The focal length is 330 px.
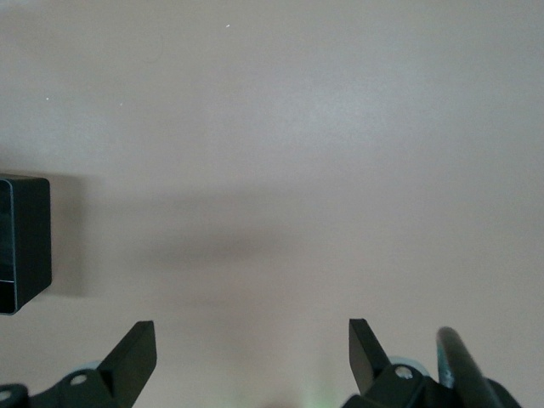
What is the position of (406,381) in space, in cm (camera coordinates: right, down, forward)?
(4.0, 5.4, 10.0)

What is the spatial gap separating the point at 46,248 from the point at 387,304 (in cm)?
68.2

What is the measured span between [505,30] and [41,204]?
88.5 cm

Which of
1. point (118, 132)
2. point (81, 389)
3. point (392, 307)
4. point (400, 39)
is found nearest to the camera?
point (81, 389)

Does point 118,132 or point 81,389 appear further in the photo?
point 118,132

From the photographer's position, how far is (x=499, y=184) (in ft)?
1.994

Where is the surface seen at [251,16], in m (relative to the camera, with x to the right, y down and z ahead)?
(-0.040, -0.331, 0.573)

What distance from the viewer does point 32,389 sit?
2.361 feet

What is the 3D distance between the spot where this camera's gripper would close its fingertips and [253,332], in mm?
554

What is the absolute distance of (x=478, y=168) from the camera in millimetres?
604

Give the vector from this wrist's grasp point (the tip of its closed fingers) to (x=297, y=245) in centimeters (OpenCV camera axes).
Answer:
(5.7, 1.8, 47.8)

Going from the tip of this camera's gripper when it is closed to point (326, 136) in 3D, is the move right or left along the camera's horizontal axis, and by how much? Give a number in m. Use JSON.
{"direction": "right", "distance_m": 0.107}

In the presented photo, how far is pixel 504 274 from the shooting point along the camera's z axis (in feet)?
2.089

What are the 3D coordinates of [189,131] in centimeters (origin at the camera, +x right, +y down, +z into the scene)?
(-15.7, -13.8, 61.2)

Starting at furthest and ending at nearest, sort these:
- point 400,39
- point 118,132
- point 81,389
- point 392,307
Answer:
point 392,307 > point 118,132 > point 400,39 > point 81,389

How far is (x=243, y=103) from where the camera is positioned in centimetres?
59.9

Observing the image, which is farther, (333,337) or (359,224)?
(333,337)

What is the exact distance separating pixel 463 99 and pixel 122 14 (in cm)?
62.7

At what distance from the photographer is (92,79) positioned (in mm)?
602

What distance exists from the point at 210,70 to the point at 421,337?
0.665 meters

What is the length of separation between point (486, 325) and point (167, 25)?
33.06 inches

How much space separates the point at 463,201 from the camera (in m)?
0.615

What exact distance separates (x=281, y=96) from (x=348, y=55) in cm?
13.7

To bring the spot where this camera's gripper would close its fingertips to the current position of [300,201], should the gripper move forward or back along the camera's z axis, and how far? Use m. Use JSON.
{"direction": "forward", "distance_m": 0.463}

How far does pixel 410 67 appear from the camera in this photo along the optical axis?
57.8cm

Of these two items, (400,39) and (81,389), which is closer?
(81,389)

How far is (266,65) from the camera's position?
58.6 centimetres
